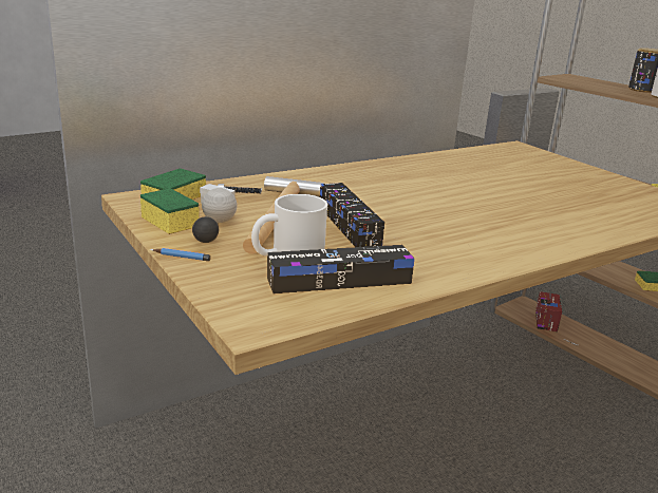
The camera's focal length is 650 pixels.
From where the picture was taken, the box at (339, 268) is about 86.1 cm away.
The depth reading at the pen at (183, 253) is 92.9 cm.
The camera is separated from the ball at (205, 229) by 96.2 cm.
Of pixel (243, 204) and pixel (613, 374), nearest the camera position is pixel (243, 204).
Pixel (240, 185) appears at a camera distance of 123.8 cm.
